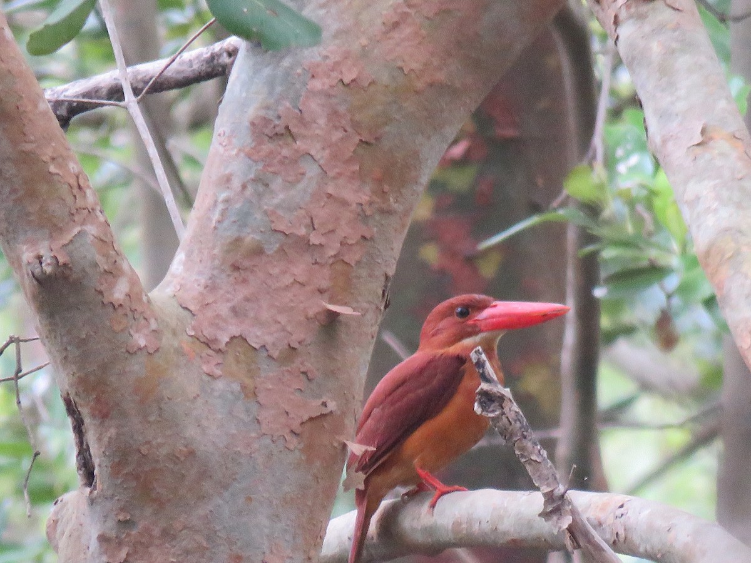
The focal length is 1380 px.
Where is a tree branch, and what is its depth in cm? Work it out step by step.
Position in the image: (142, 77)
Edge pixels: (50, 106), (236, 53)
Apparent size = sqrt((236 - 50)^2 + (106 - 53)^2) = 193 px
Real size ≈ 13.0 cm
Depth = focal length * real size / apparent size = 1380 * 13.0 / 193 = 93.0 cm
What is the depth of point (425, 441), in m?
1.11
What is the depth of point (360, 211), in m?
0.84
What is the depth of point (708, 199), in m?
0.66
